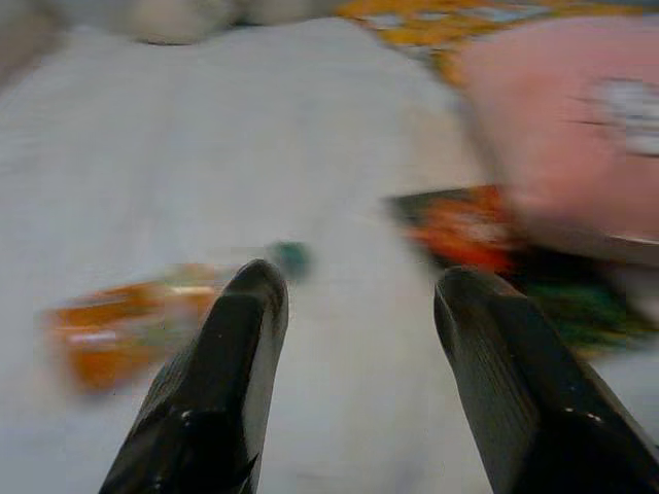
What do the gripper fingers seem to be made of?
Black plastic or rubber
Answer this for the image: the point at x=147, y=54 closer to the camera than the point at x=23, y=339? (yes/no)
No
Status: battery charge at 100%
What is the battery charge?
100%
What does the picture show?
A blurry view past two dark gripper fingers of a pale surface with an orange item, a small green item, a dark and red item and a large pink object.
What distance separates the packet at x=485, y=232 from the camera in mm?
~378 millimeters
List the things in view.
Gripper fingers, orange packet-like item, small green item, dark item with red and green, pink object, yellow patterned item, pale surface
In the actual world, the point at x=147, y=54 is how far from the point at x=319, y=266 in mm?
~754 millimeters
